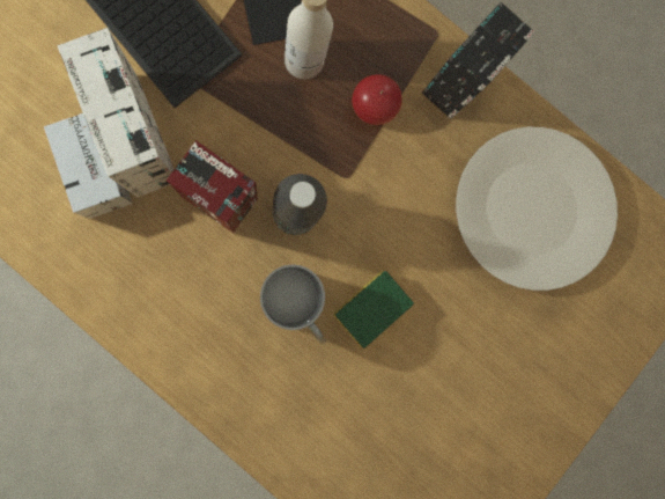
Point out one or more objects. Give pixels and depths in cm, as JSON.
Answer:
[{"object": "box", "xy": [478, 60], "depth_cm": 85.1}, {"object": "plate", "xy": [537, 208], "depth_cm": 101.8}, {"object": "sponge", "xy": [374, 308], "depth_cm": 95.2}]

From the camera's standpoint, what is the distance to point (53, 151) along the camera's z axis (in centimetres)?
87.4

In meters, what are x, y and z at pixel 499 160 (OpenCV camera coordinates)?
(0.252, -0.135, 1.010)

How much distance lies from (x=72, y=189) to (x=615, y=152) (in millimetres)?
1616

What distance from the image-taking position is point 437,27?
102.3 cm

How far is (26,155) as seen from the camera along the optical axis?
0.95 metres

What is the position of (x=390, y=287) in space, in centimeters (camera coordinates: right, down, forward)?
(8.2, 5.4, 95.6)

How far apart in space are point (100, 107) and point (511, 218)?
2.004 ft

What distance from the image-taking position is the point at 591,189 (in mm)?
1019

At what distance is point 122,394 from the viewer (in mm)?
1784

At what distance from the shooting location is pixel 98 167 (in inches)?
34.59

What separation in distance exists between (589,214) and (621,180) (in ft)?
0.27

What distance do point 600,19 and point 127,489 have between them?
74.72 inches

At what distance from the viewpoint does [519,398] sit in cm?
100.3

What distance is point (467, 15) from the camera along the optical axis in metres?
1.94
